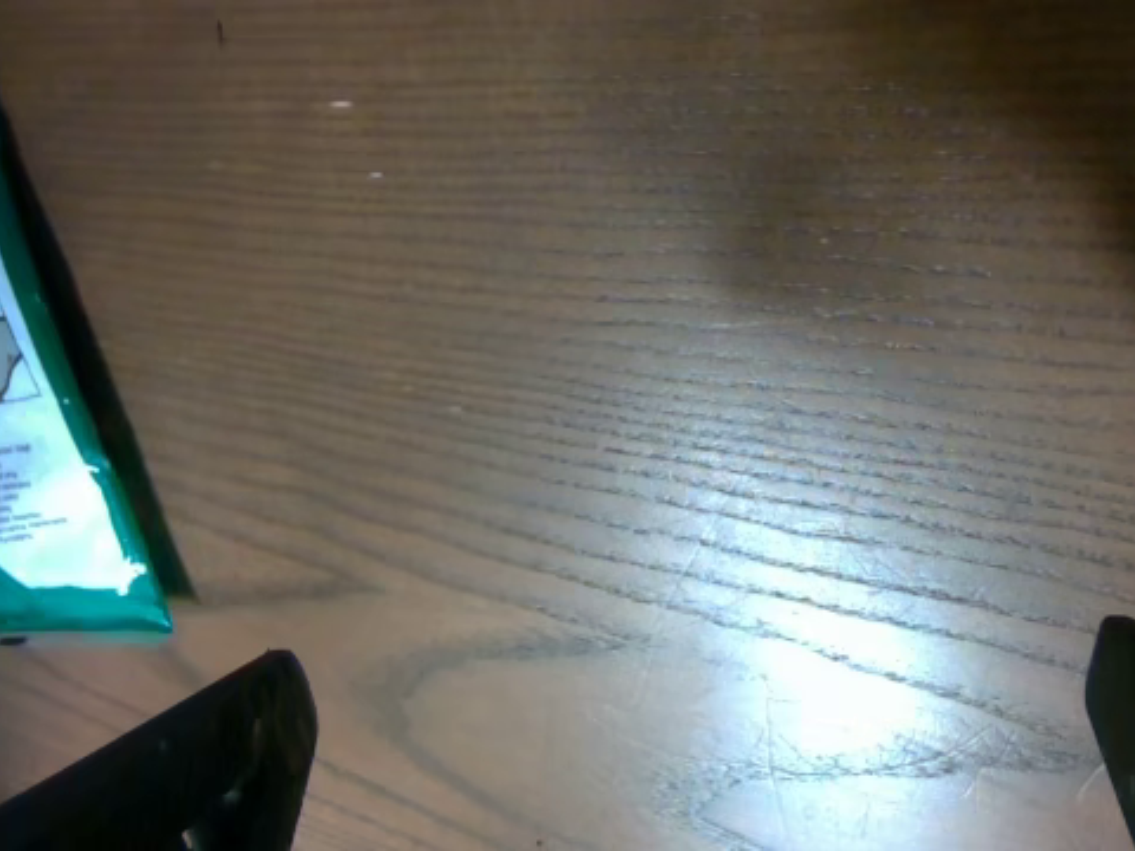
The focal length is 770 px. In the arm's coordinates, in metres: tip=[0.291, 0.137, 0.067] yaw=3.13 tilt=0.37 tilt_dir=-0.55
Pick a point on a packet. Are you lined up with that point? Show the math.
Packet: pixel (39, 551)
Where the gripper would land: (799, 499)
Error right in the image ≈ -0.241 m
Error up in the image ≈ -0.044 m
Image right, in the arm's axes = (cos(yaw), sin(yaw)) = (cos(3.13), sin(3.13)) = (-1.000, 0.012)
Image up, in the arm's axes = (-sin(yaw), cos(yaw)) = (-0.012, -1.000)
Move = error right × image right + error up × image up = -0.241 × (-1.000, 0.012) + (-0.044) × (-0.012, -1.000) = (0.242, 0.041) m
Goal = tip + move = (0.291, 0.137) + (0.242, 0.041) = (0.533, 0.178) m
Length of the move = √(0.242² + 0.041²) = 0.245 m
Lined up (within 0.02 m)? 0.245 ≥ 0.02, so no
